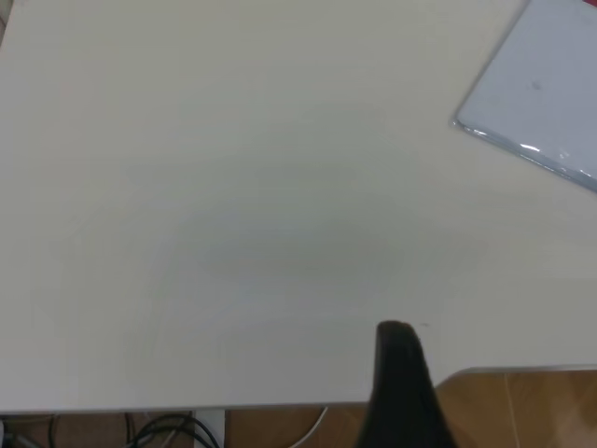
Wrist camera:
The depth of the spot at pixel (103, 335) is 47.3 centimeters.
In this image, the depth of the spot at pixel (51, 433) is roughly 121.7 centimeters.
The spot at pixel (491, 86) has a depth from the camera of 58.4 centimeters.
